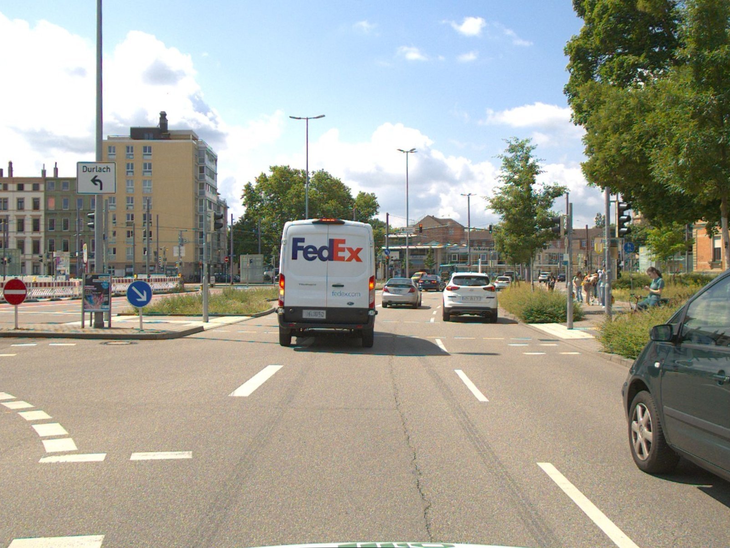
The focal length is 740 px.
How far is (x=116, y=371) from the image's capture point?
1115 cm

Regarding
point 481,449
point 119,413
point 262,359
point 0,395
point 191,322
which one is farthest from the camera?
point 191,322

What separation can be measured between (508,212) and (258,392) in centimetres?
2153

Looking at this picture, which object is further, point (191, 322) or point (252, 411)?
point (191, 322)

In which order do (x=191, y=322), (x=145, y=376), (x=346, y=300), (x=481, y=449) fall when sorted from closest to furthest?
(x=481, y=449) < (x=145, y=376) < (x=346, y=300) < (x=191, y=322)

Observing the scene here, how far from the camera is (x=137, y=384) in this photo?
9.89 metres

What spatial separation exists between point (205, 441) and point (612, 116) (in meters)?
23.4

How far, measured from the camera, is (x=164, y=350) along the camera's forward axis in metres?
14.1

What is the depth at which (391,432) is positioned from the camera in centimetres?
713

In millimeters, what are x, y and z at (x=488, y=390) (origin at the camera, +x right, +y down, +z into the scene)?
(1677, 1503, 10016)

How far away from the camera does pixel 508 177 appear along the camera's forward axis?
3055 cm

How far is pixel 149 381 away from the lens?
404 inches

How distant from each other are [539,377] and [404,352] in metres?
3.95

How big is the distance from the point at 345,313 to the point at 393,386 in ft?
14.0

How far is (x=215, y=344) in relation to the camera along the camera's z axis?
1572cm

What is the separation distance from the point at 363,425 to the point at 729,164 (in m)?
7.13

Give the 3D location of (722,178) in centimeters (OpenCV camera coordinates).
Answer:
(536, -136, 1107)

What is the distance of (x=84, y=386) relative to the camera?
9.60 meters

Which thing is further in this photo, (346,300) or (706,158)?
(346,300)

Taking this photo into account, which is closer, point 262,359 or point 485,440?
point 485,440

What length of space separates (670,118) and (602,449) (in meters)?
6.32

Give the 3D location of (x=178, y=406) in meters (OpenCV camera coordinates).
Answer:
(-2.12, 1.43, 8.36)

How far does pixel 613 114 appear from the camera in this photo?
85.9ft
